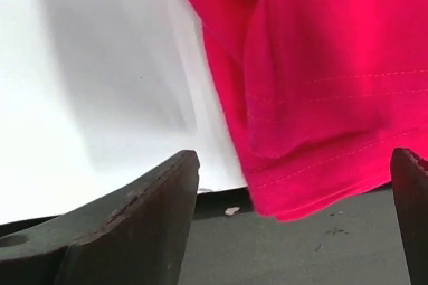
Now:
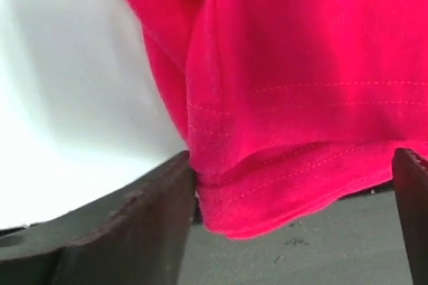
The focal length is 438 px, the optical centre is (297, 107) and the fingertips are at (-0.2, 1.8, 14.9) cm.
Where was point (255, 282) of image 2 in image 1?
[298, 269]
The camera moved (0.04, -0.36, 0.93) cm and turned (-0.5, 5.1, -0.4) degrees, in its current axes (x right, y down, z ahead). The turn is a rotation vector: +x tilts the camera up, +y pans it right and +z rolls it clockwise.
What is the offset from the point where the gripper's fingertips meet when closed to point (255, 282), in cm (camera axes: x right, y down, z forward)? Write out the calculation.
Match in image 1: (298, 269)
Lens distortion: small
With the camera's turn undone = (298, 269) rotated by (0.5, -5.1, 0.4) degrees = (258, 265)
Parallax in y = 265 − 282 = -17 px
Pixels from centre = 265 − 107 = 158 px
Depth = (focal length × move down − pixels from centre × move ahead) ÷ parallax = (438 × (-0.36) − 158 × 0.93) ÷ (-17) = (-157.68 − 146.94) ÷ (-17) = -304.62 ÷ (-17) = 17.9 cm
Right of the camera = (x − centre x) × depth ÷ focal length = (255 − 297) × 17.9 ÷ 438 = -1.7 cm
Down from the camera = (y − centre y) × depth ÷ focal length = (282 − 107) × 17.9 ÷ 438 = 7.2 cm
From the fingertips = (right, down, depth) − fingertips = (-1.7, 7.2, 17.9) − (-0.2, 1.8, 14.9) = (-1.5, 5.4, 3.0) cm
Between the fingers? no
